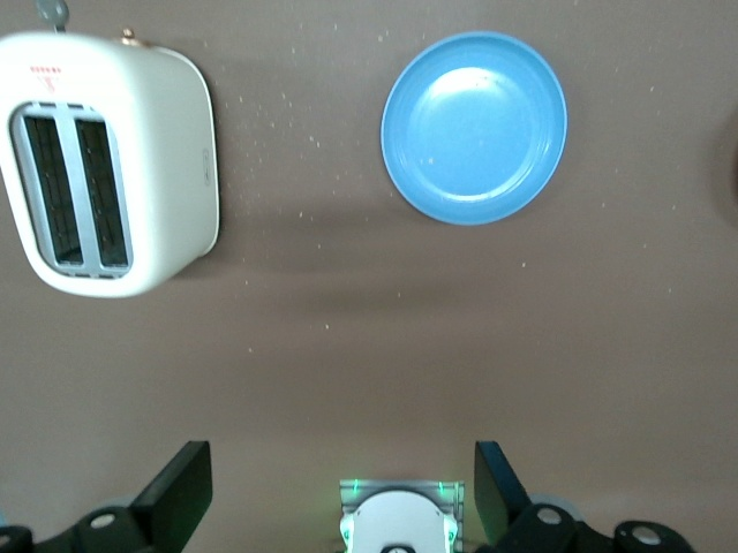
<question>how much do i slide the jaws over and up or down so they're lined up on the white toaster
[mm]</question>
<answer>221 left / 143 up</answer>
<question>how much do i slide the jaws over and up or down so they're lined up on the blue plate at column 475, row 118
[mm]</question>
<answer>123 right / 213 up</answer>
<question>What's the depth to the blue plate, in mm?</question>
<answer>491</answer>
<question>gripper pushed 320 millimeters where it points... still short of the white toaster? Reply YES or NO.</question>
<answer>NO</answer>
